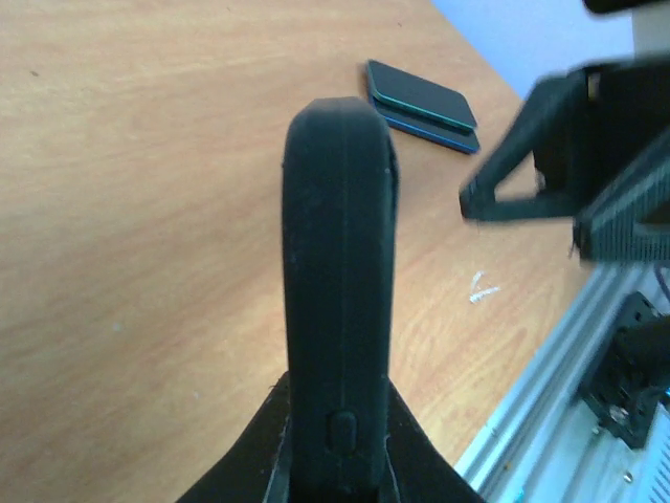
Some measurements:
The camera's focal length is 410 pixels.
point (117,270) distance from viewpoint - 0.253 metres
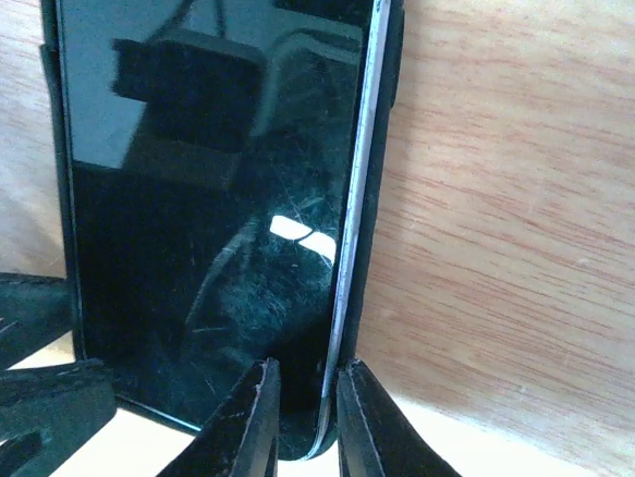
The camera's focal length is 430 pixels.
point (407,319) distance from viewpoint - 0.092 metres
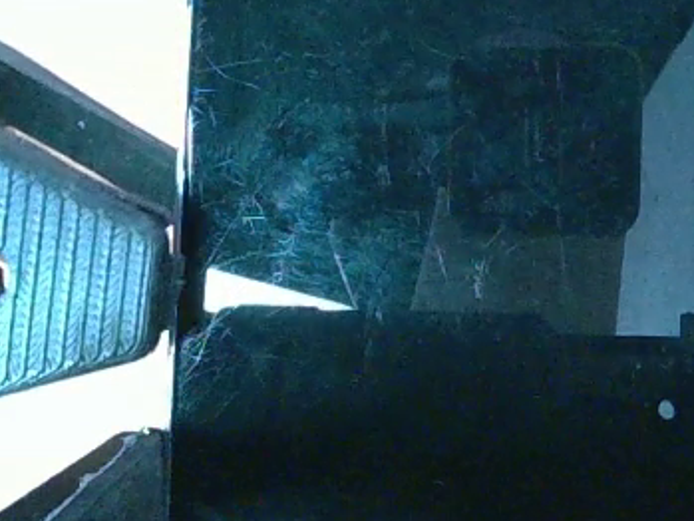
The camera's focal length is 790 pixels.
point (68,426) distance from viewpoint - 0.325 metres
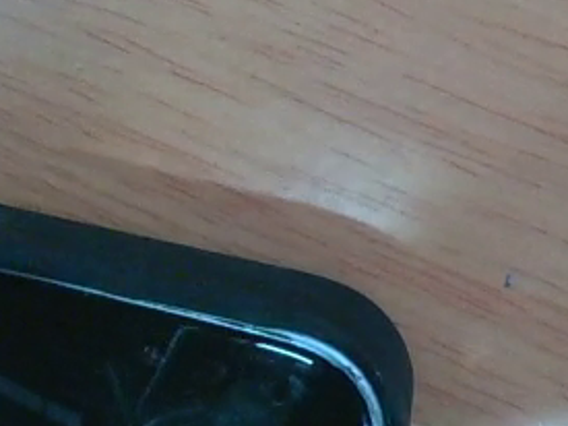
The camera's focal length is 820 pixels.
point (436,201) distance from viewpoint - 0.080 metres
